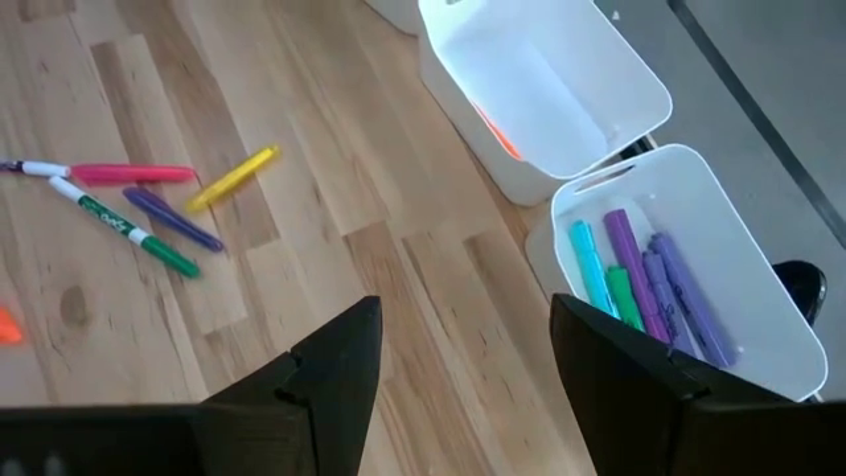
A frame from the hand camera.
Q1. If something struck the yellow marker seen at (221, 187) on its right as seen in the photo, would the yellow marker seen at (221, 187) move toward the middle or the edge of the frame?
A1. the edge

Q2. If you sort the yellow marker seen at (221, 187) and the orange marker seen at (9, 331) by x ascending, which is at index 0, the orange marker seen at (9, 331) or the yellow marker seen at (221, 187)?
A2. the orange marker

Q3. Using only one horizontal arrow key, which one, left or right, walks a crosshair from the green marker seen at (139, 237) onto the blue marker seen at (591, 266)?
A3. right

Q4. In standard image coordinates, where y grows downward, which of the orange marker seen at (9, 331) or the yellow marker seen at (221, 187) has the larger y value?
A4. the orange marker

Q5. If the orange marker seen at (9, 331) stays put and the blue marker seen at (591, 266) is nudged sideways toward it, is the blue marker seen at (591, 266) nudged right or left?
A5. left

